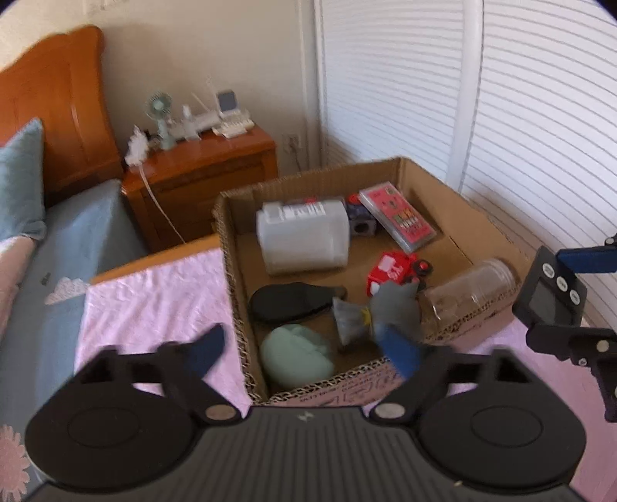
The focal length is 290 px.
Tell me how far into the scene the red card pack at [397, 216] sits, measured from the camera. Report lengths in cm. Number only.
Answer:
30.3
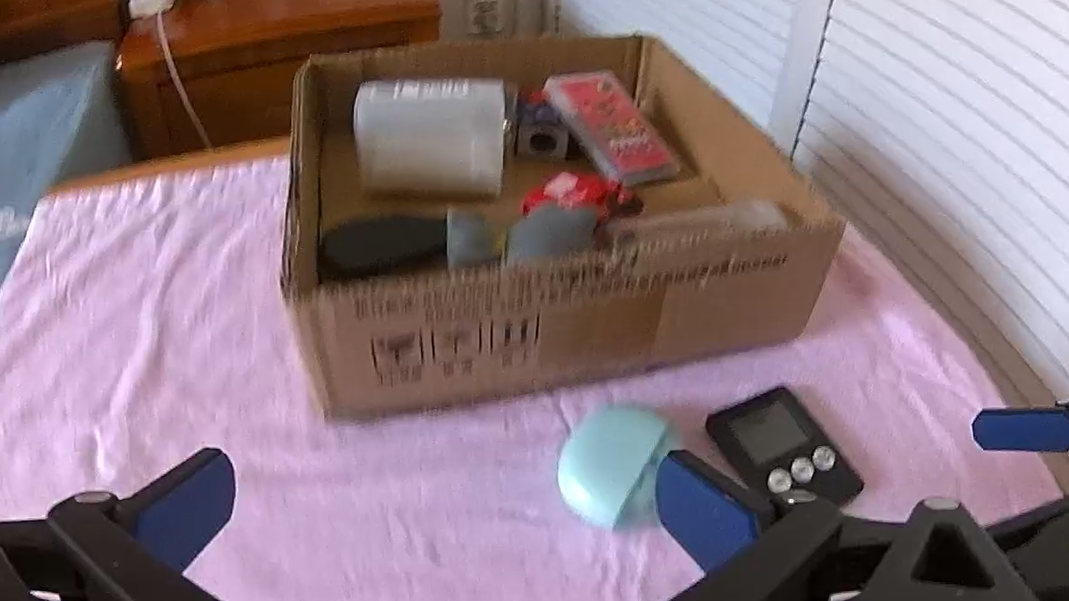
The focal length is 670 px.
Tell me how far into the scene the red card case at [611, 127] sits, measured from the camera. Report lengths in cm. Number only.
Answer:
39.1
